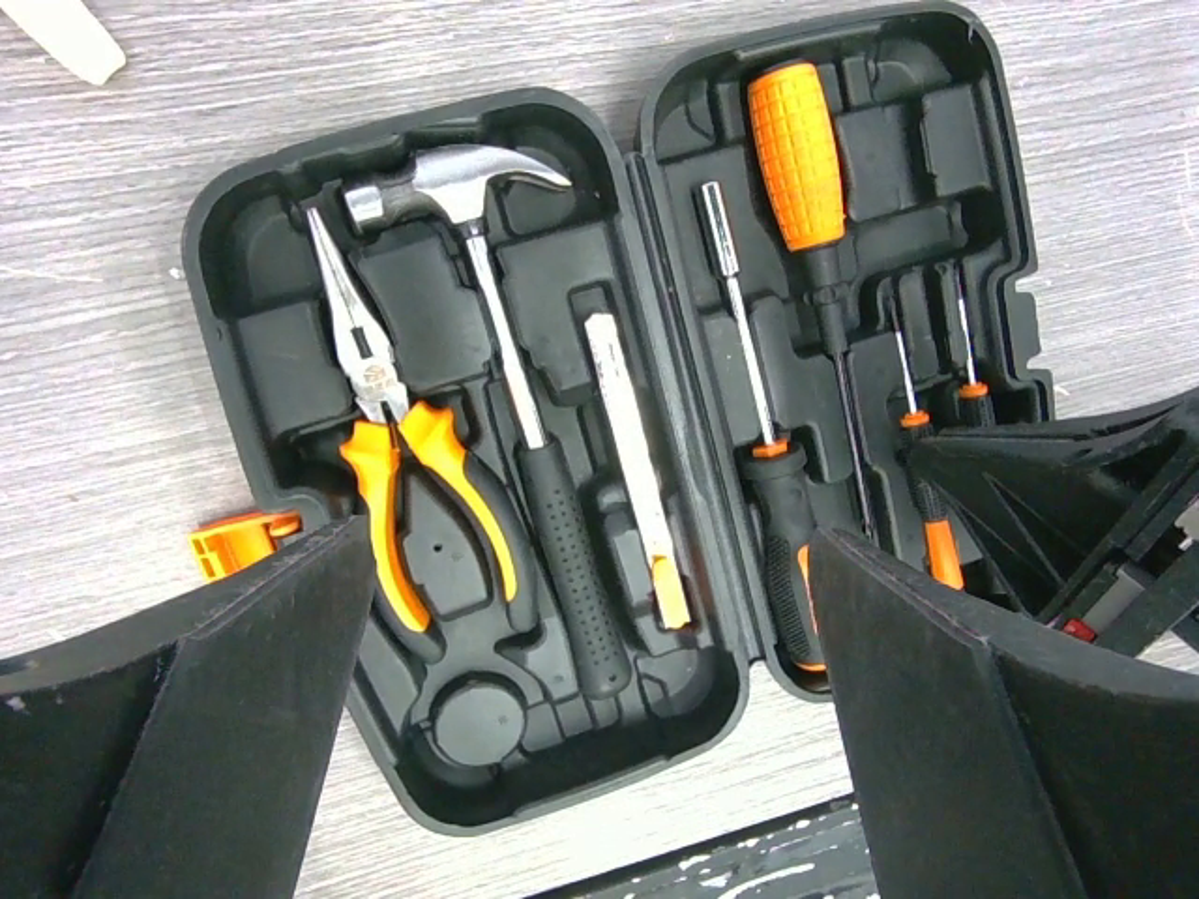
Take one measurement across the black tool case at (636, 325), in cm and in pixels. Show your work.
Actual span ≈ 23.3 cm
Endpoints: (573, 102), (745, 702)
Apparent span = √((745 − 573)² + (702 − 102)²) = 624 px
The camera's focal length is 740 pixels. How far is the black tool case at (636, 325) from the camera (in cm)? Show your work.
Distance from the camera = focal length × actual span / apparent span = 740 × 23.3 / 624 = 27.6 cm
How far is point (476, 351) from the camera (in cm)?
25.4
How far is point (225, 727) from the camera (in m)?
0.090
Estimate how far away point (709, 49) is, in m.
0.254
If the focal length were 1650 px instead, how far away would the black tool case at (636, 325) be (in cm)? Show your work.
Distance from the camera = focal length × actual span / apparent span = 1650 × 23.3 / 624 = 61.6 cm
